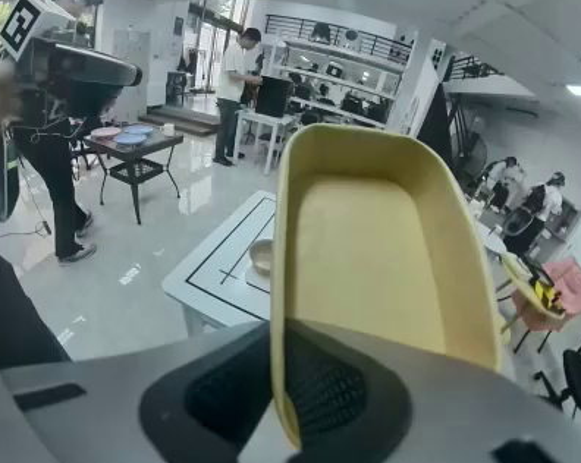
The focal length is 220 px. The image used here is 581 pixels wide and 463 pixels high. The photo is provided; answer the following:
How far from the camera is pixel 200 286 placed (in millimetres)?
512

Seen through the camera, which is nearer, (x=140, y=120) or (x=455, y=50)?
(x=140, y=120)

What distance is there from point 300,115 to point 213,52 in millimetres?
4938

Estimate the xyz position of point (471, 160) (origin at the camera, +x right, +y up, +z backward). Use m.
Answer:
(4.336, 1.601, -4.291)

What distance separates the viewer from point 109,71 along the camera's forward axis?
0.158 meters

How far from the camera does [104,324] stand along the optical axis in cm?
101.0

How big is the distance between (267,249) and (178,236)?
136.5 centimetres

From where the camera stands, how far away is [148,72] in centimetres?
351.0

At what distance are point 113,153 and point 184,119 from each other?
10.699 ft

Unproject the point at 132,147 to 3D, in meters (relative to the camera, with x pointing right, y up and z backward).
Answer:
(-1.158, 0.604, -1.331)

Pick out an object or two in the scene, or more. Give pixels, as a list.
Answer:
- container [386, 243]

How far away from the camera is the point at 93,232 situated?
1.451m

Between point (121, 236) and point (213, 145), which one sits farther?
point (213, 145)

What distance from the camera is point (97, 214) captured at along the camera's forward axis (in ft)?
5.263

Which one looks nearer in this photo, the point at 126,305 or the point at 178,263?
the point at 126,305

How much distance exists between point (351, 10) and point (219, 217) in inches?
149.12

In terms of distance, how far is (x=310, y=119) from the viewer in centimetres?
310.0

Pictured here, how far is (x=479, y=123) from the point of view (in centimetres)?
457.2
